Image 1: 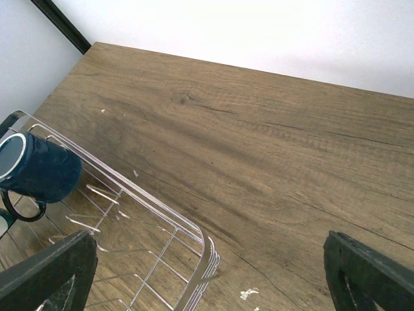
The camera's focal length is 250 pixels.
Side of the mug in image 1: left.
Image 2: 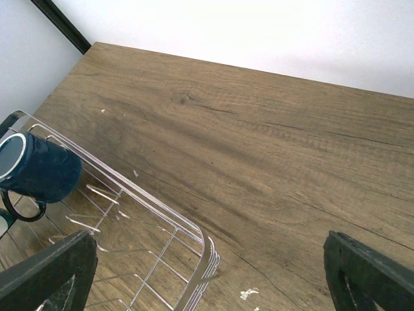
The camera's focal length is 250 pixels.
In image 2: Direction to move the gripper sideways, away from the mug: right.
